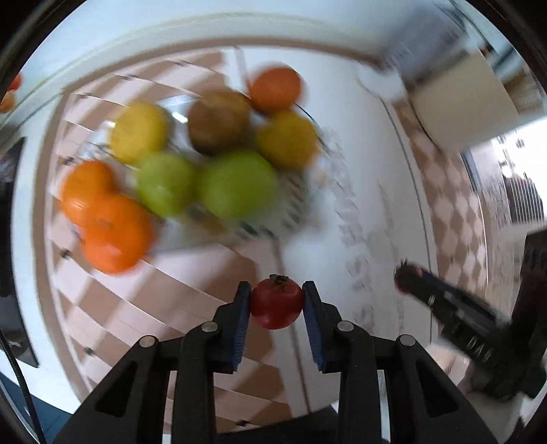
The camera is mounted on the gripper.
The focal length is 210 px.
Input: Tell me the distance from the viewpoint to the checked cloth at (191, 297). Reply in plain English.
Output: In this image, the depth of the checked cloth at (191, 297) is roughly 7.3 inches.
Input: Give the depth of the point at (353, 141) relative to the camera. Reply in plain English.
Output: Along the camera's viewing axis, the point at (353, 141) is 9.7 inches out.
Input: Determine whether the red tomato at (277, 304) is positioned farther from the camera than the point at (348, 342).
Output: Yes.
